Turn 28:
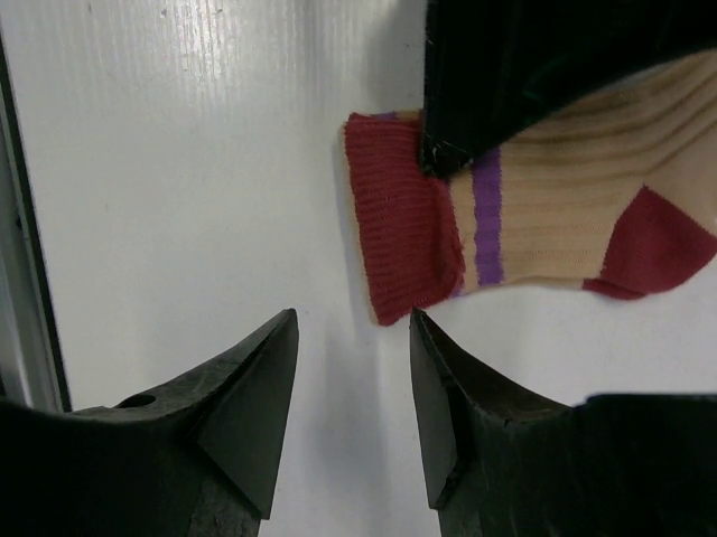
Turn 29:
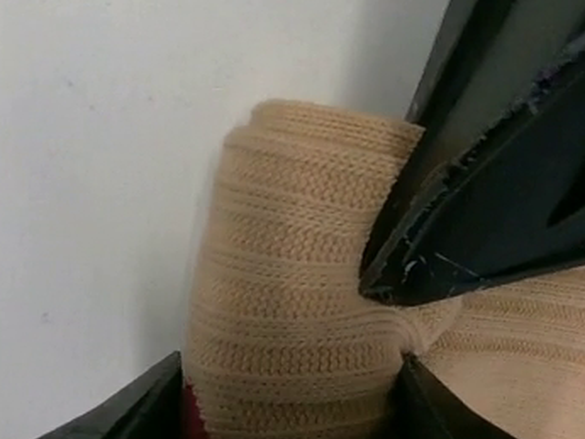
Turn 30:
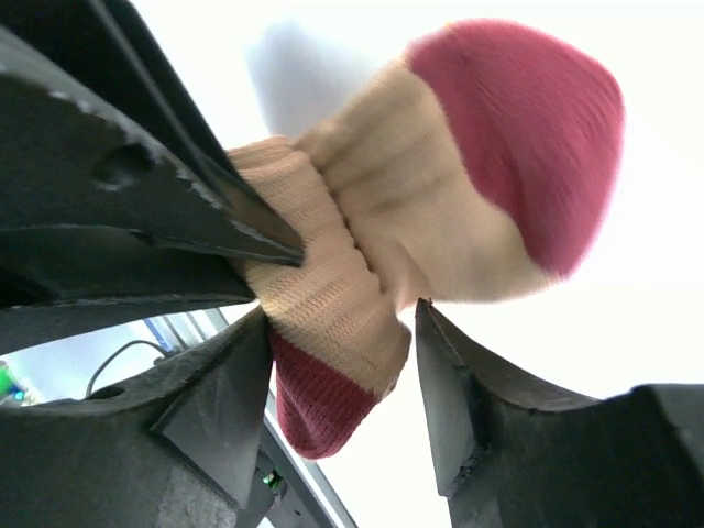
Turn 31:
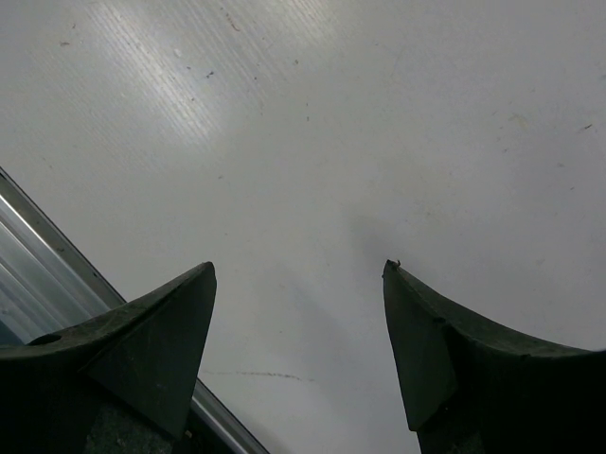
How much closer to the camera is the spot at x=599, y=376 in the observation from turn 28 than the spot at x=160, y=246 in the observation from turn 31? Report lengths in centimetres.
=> 8.2 cm
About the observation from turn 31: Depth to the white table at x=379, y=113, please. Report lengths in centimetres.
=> ~26.8 cm
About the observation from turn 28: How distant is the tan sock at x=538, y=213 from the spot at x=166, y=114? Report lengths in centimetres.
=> ~15.9 cm
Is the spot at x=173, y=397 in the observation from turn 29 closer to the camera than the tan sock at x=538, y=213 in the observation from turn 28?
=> yes
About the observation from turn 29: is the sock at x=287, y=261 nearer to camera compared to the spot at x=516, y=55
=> no
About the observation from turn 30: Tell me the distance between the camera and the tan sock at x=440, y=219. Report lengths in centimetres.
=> ~12.7 cm
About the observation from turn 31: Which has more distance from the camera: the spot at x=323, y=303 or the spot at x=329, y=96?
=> the spot at x=323, y=303
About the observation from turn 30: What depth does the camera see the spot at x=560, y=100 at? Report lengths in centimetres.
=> ~9.8 cm
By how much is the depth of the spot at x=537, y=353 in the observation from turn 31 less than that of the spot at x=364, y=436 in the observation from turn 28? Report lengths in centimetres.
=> 15.6 cm
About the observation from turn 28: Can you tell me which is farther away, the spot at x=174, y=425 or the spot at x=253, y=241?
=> the spot at x=253, y=241
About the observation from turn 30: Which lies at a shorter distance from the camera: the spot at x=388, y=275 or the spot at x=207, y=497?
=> the spot at x=207, y=497
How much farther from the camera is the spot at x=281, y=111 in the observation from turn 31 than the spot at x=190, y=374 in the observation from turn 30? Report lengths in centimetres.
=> 18.3 cm
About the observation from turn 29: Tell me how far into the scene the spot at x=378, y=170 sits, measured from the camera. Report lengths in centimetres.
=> ~11.6 cm
